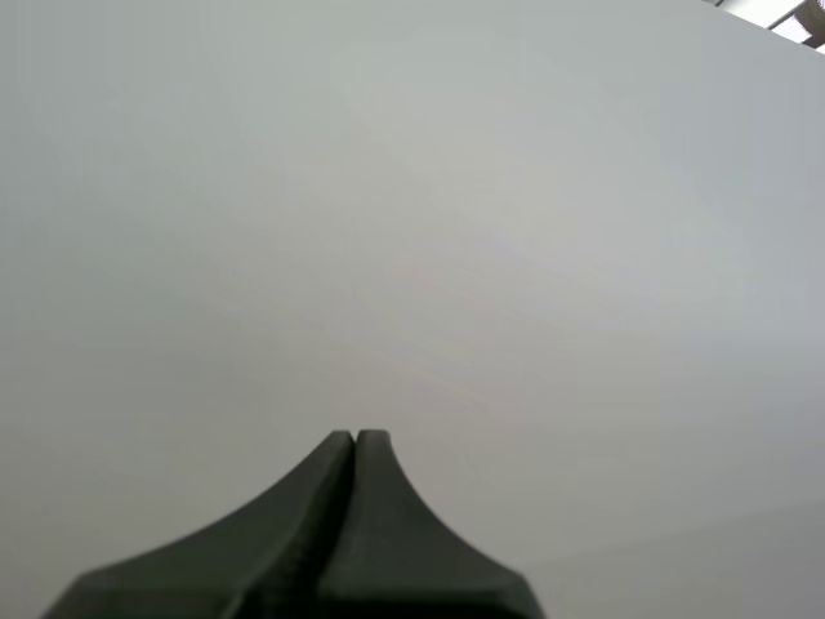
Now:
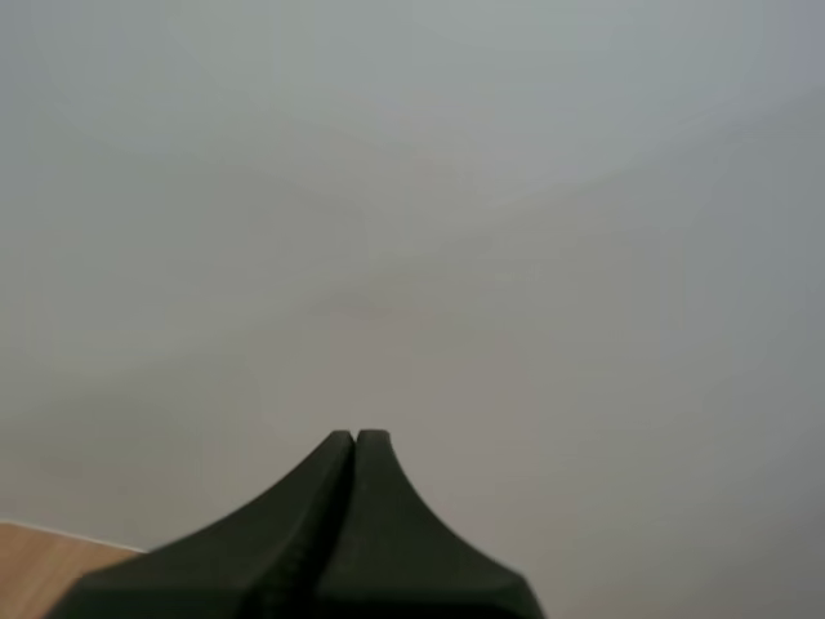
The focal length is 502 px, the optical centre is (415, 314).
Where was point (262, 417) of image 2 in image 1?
out of view
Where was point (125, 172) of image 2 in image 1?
[112, 511]
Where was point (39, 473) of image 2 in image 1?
out of view
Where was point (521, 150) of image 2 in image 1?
hidden
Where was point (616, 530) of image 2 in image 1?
out of view
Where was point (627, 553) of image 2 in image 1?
out of view
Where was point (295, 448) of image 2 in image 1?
out of view
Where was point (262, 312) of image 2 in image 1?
out of view
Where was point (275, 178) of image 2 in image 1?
hidden
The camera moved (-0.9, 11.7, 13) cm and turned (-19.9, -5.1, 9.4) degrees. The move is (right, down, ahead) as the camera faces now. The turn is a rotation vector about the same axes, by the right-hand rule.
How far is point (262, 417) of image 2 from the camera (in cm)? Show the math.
Same point in image 1: out of view, so can't triangulate
Depth ~ 33.3 cm
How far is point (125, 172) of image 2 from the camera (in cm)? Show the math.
Same point in image 1: (112, 511)
Lens distortion: small
Corrected for the turn = (112, 511) rotated by (19.9, 5.1, -9.4) degrees = (209, 361)
Disparity in y = 361 - 172 = 189 px
Pixels from centre = 361 - 314 = 47 px
Depth = (focal length * move down - pixels from centre * move ahead) / disparity = (502 * 11.7 - 47 * 13) / 189 = (5873.4 - 611) / 189 = 5262.4 / 189 = 27.8 cm
